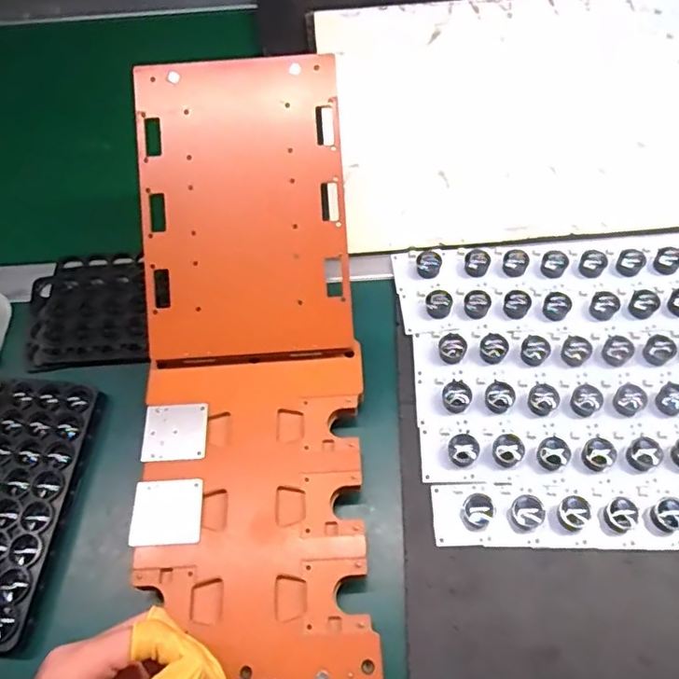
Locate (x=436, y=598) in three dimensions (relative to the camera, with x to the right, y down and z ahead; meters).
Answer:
(0.068, 0.181, 0.410)

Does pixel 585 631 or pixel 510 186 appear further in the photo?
pixel 510 186

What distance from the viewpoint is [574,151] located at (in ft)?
1.96

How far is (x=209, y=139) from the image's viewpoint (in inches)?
18.25

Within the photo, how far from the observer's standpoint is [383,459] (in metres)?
0.46

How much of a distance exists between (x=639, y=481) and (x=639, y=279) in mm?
187

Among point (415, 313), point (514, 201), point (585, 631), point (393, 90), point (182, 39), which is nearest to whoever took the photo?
point (585, 631)

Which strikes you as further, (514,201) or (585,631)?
(514,201)

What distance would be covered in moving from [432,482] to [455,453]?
0.03 meters

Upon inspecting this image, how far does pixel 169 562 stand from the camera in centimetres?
39.9

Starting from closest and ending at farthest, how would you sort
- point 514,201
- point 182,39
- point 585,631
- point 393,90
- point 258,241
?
point 585,631 → point 258,241 → point 514,201 → point 393,90 → point 182,39

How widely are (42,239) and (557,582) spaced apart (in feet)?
3.60

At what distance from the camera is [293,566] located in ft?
1.29

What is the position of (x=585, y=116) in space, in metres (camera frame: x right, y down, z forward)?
(0.263, -0.239, 0.627)

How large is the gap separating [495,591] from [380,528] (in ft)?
0.30

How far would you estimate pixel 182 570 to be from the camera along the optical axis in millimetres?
398

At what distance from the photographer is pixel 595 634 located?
393 millimetres

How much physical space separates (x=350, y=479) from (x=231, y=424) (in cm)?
10.1

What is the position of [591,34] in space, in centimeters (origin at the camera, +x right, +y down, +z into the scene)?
(29.7, -35.8, 68.9)

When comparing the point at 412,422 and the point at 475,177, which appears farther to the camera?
the point at 475,177

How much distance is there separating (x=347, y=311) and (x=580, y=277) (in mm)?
221

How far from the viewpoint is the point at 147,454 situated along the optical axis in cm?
43.3

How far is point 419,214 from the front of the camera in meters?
0.57
